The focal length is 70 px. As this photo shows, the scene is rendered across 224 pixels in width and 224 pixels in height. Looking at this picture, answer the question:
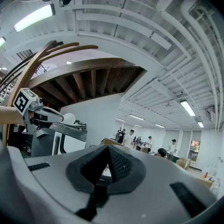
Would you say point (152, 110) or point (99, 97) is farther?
point (152, 110)

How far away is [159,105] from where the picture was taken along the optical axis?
2.642 meters

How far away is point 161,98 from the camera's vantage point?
2.083m

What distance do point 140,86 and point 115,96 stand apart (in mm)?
940

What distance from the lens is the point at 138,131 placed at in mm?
6355

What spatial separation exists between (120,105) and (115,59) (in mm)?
3061

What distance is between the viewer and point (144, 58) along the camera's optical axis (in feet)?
2.724

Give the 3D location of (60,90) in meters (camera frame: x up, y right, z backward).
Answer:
(0.467, -1.119, -1.157)

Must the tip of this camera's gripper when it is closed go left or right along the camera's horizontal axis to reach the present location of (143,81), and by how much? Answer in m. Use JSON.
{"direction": "right", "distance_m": 0.739}

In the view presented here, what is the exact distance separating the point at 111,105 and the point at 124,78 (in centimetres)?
98.7

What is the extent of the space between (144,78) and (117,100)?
1.195 m

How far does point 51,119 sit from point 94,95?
69.81 inches

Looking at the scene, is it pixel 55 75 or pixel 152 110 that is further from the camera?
pixel 152 110

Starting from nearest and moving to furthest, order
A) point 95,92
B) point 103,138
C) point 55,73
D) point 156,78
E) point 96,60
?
point 55,73 → point 96,60 → point 156,78 → point 95,92 → point 103,138

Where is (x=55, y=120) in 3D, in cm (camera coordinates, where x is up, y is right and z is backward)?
(-3.2, -20.0, -18.7)

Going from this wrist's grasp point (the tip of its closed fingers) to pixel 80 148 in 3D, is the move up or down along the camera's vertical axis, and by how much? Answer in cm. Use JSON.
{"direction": "down", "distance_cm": 37.8}

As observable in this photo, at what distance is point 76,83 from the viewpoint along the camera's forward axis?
1048 mm

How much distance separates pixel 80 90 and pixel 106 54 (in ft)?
2.938

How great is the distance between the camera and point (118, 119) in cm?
633.3

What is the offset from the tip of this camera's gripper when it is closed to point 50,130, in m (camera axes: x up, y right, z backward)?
(-0.142, -0.633, -0.422)

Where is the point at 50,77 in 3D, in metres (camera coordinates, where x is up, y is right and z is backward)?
(0.489, -0.849, -0.649)

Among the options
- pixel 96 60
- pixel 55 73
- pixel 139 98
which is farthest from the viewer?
pixel 139 98

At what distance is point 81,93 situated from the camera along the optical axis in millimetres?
1471

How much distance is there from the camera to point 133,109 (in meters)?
3.973

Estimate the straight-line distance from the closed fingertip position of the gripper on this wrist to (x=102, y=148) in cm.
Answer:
1.4

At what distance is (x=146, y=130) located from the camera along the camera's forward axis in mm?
5912

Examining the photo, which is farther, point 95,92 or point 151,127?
point 151,127
